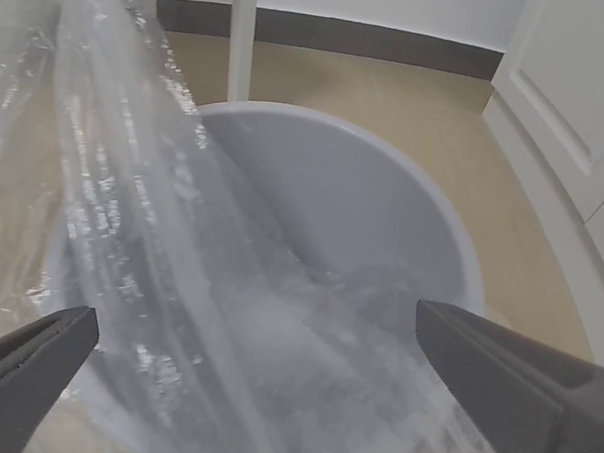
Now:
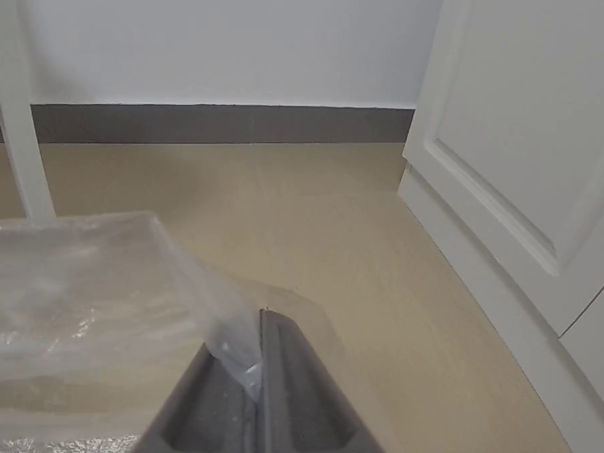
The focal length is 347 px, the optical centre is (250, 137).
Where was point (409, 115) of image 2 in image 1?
[497, 56]
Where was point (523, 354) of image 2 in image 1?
[557, 241]
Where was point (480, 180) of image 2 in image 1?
[546, 104]
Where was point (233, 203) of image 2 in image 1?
[352, 95]
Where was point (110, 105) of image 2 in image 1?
[257, 9]
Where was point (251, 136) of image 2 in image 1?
[367, 51]
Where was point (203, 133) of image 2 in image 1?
[328, 42]
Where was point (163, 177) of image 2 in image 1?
[297, 69]
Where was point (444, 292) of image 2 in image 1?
[505, 187]
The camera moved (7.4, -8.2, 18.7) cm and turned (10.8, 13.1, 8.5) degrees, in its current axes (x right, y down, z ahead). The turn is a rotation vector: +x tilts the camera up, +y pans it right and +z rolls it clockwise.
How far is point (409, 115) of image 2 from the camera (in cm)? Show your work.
Same point in image 1: (497, 56)
Lens distortion: too large to triangulate
Depth by eye ≈ 81.3 cm
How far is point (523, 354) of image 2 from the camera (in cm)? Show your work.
Same point in image 1: (557, 241)
Lens distortion: too large to triangulate
Depth by eye ≈ 31.7 cm
